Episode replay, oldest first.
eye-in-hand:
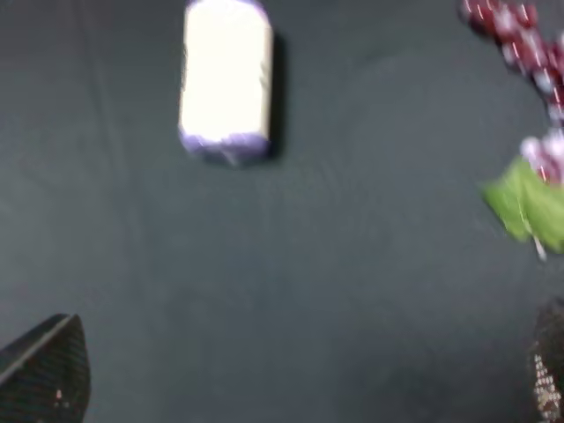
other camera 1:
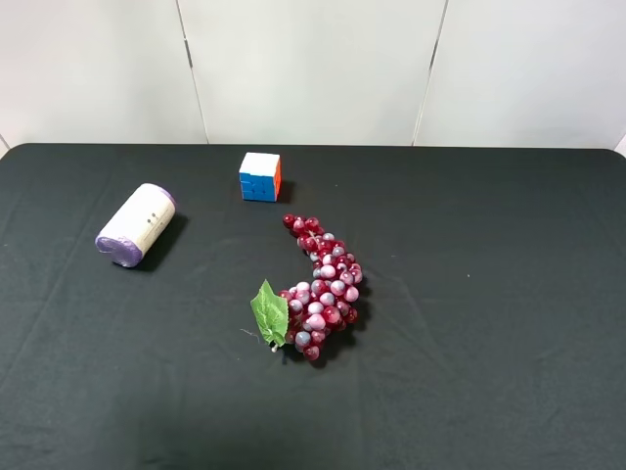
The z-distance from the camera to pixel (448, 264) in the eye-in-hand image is 45.5 cm.
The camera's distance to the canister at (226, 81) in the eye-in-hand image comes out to 39.9 cm.
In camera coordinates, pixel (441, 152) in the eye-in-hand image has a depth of 47.1 cm.
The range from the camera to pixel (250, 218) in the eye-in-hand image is 44.8 cm.
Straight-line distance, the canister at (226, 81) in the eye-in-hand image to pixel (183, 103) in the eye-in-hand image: 7.4 cm.
